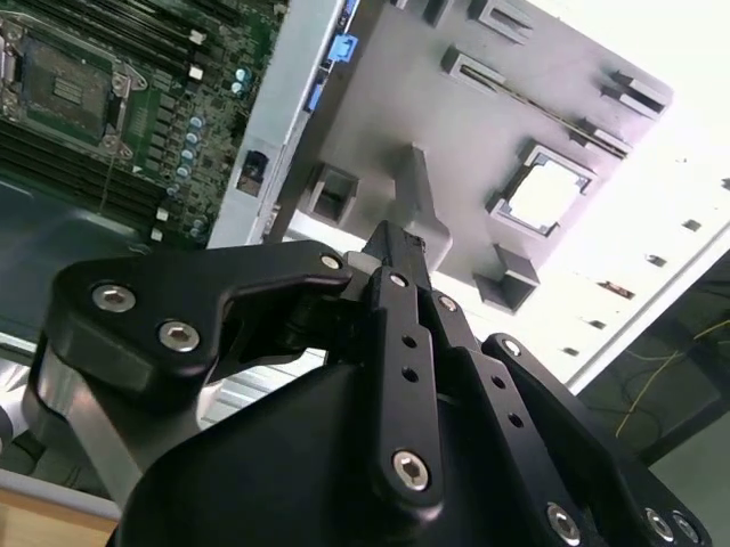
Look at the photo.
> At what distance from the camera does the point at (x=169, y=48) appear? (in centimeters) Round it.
30
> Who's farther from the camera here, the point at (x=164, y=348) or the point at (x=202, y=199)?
point at (x=202, y=199)
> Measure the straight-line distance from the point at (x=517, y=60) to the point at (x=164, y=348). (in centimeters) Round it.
32
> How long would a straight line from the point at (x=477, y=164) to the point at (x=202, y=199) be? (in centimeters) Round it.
22
